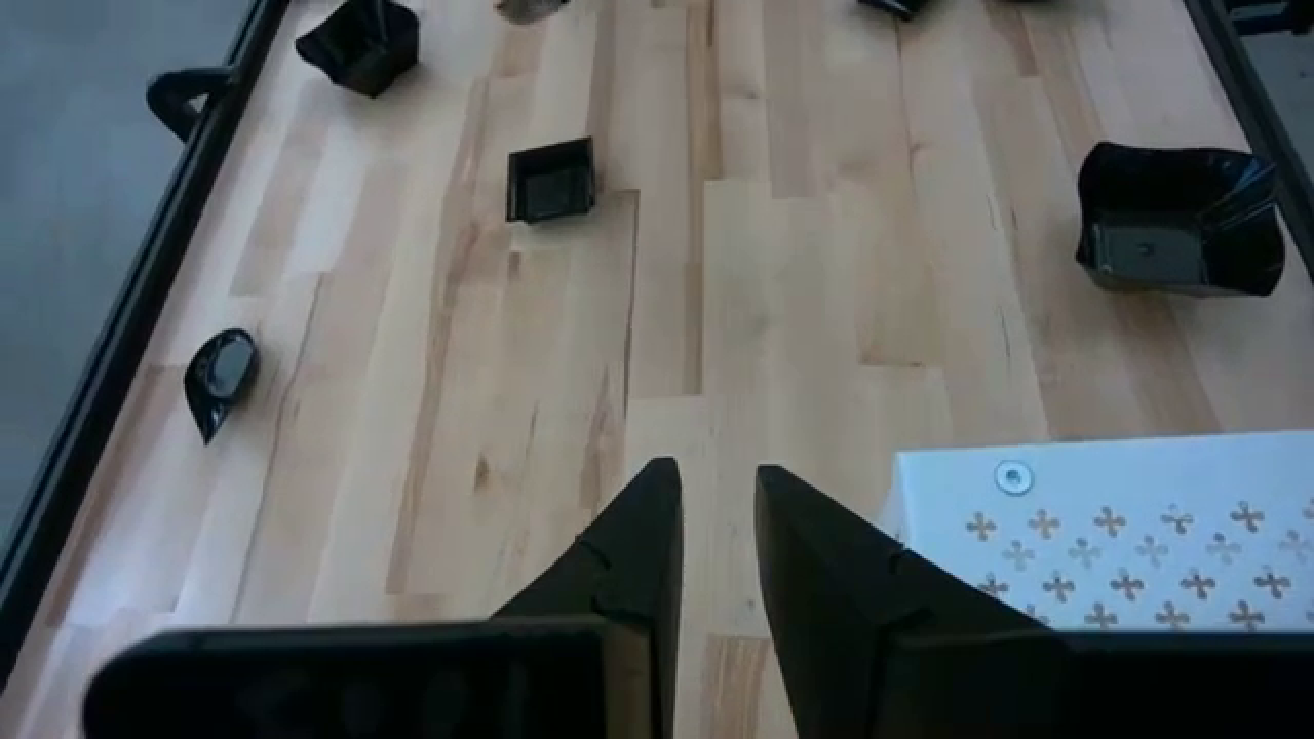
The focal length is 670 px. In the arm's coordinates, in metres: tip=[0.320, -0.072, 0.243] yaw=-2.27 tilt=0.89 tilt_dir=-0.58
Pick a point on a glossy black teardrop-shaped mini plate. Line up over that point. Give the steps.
Glossy black teardrop-shaped mini plate: at (226, 362)
Where the gripper would land: (757, 667)
Gap right in the picture ≈ -0.338 m
Gap up in the picture ≈ 0.192 m
Picture right, in the arm's axes = (cos(yaw), sin(yaw)) = (cos(-2.27), sin(-2.27)) = (-0.644, -0.765)
Picture up, in the arm's axes = (-sin(yaw), cos(yaw)) = (0.765, -0.644)
Move = gap right × picture right + gap up × picture up = -0.338 × (-0.644, -0.765) + 0.192 × (0.765, -0.644) = (0.365, 0.135) m
Goal = tip + move = (0.320, -0.072) + (0.365, 0.135) = (0.685, 0.063) m
Distance to move = √(0.365² + 0.135²) = 0.389 m
Lined up before the move (within 0.02 m)? 0.389 ≥ 0.02, so no
